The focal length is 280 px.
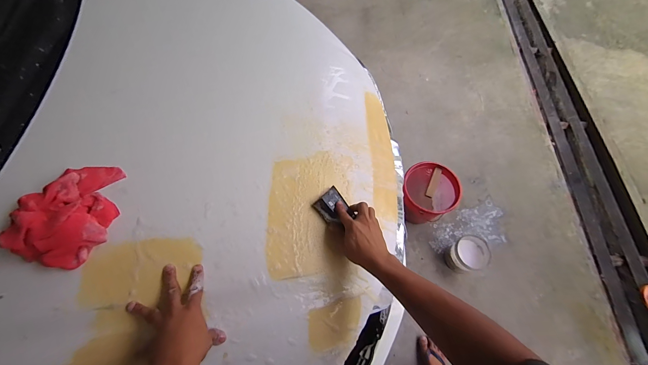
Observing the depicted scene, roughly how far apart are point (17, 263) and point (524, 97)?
2577 millimetres

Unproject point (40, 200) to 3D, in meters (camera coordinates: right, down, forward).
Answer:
(-0.448, 0.029, 0.438)

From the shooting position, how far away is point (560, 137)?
1.815 metres

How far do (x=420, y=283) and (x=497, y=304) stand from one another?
3.951 feet

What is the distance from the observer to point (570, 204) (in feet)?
5.285

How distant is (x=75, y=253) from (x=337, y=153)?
0.525 m

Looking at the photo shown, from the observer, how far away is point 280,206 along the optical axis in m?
0.578

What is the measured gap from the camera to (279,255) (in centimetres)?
54.5

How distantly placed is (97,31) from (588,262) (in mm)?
2216

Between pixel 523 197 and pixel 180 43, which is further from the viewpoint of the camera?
pixel 523 197

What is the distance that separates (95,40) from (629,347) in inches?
92.41

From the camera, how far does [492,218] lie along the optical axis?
59.73 inches

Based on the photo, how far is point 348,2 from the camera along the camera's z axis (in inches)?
91.54

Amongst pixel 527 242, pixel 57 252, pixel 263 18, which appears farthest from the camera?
pixel 527 242

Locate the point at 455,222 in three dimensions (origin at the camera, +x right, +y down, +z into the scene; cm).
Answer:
(72.3, 22.2, 152.2)

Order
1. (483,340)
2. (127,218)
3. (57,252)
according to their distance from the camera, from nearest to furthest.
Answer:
(483,340)
(57,252)
(127,218)

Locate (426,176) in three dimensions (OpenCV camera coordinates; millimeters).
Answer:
(490, -28, 1322)

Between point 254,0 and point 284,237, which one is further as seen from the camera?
point 254,0

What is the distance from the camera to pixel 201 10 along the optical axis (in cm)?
86.9

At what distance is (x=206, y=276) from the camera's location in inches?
19.61

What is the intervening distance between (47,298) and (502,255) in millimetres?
1728

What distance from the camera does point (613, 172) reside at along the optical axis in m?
1.671
